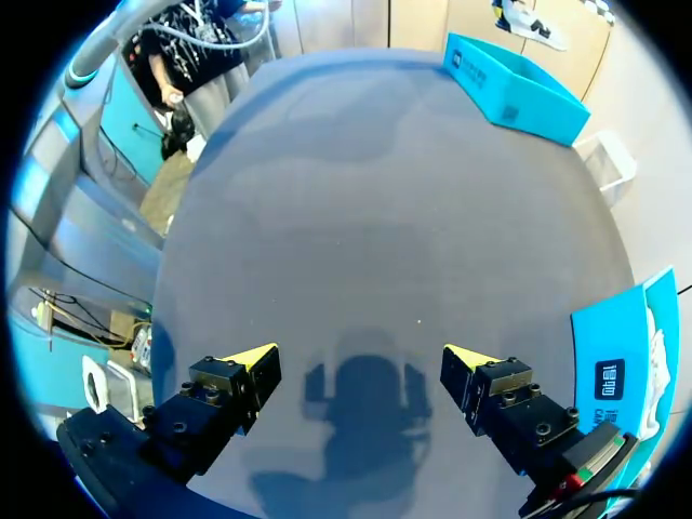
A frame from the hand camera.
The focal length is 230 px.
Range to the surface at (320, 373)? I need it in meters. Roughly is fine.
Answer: 0.22 meters, roughly.
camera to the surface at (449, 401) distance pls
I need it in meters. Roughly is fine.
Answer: Looks like 0.20 meters.
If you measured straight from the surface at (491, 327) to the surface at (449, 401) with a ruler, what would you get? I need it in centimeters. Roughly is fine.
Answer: ~10 centimeters
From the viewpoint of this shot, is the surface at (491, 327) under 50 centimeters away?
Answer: yes
